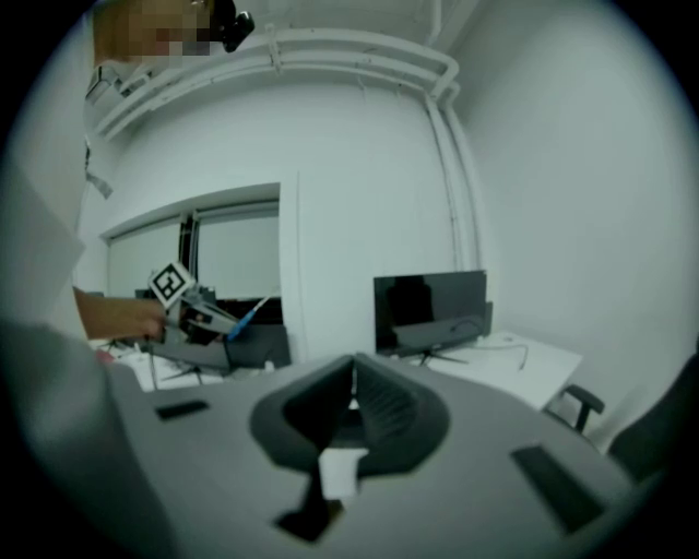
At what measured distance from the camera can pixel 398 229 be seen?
0.954m

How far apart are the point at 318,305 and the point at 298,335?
0.651 ft

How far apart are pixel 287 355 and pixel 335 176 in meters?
1.036

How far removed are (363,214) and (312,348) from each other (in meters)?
0.817

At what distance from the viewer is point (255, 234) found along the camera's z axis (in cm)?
100.9

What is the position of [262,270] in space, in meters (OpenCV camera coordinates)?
(-0.591, -0.041, 1.009)

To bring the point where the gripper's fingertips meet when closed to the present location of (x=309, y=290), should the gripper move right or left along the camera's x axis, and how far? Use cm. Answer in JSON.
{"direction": "left", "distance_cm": 22.2}

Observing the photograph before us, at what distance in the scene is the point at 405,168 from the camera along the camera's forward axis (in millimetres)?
978

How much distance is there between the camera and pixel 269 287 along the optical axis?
1.012 meters

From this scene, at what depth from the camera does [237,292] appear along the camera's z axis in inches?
38.73

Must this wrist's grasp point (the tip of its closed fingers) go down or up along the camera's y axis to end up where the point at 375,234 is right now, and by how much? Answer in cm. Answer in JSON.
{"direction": "up", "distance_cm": 29.7}

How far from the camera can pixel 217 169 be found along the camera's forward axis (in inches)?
31.42

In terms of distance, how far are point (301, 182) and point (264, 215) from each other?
36.5 cm

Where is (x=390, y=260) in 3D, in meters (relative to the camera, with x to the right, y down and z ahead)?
(0.222, -0.093, 0.941)

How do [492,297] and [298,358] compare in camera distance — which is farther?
[492,297]

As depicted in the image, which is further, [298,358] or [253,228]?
[253,228]

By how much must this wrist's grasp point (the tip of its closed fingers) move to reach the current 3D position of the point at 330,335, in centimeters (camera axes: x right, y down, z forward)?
(-11.4, 27.6, 77.2)

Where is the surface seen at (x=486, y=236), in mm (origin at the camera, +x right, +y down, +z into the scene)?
(944, -282, 955)

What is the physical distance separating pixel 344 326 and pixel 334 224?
22.65 inches

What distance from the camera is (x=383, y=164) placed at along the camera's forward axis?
3.126ft

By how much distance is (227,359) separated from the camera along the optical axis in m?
0.552

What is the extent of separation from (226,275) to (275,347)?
25.47 inches

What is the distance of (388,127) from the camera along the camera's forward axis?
0.973 m

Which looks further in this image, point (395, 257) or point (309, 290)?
point (395, 257)

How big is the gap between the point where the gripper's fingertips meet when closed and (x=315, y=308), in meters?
0.796
